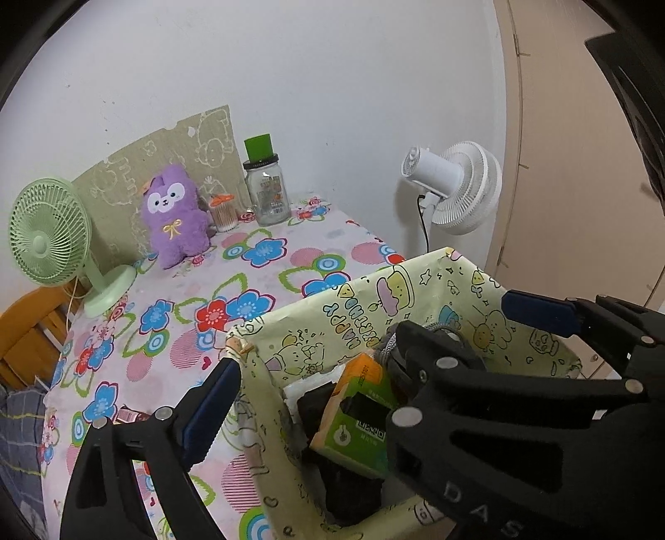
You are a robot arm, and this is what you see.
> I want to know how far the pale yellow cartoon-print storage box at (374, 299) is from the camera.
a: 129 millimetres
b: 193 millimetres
b
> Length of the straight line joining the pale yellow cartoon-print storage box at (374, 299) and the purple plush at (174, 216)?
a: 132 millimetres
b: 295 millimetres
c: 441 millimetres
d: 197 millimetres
c
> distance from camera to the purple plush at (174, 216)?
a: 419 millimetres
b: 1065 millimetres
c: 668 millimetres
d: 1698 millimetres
a
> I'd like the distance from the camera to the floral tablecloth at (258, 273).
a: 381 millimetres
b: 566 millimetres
a
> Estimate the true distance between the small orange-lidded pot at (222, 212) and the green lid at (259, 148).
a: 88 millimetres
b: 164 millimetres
b
